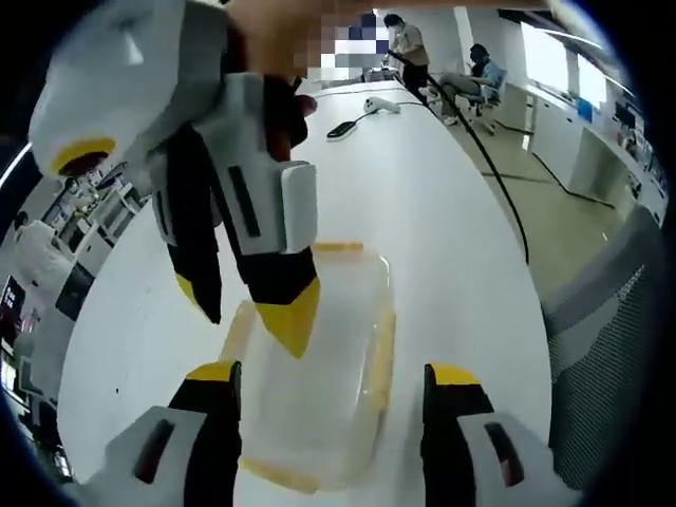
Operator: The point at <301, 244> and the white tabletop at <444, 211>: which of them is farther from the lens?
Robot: white tabletop at <444, 211>
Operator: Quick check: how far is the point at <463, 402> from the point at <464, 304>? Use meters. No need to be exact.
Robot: 0.16
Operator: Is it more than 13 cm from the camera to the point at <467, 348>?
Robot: Yes.
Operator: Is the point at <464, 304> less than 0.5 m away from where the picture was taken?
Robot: Yes.
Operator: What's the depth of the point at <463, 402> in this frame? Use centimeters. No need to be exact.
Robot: 6
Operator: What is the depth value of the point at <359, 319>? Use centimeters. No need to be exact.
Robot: 22
